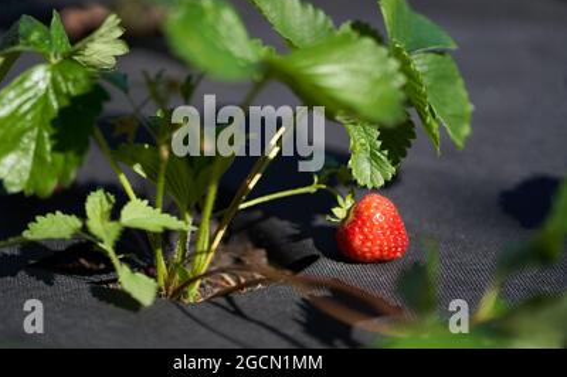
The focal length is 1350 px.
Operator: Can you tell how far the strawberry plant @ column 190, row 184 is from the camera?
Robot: It's about 552mm away.
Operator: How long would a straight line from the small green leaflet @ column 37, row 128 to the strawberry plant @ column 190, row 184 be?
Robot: I'd say 73mm.
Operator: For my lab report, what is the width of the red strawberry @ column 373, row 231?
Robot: Roughly 30mm.
